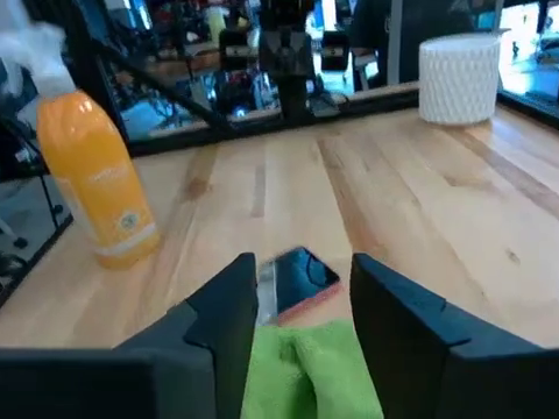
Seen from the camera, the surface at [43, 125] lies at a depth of 0.351 m.
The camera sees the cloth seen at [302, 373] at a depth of 0.263 m.
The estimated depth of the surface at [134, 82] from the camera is 0.744 m.
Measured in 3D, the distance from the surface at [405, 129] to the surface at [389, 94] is 0.154 m.
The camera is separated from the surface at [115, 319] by 0.360 m.
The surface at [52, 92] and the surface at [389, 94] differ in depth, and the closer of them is the surface at [52, 92].
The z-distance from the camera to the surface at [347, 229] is 0.411 m.
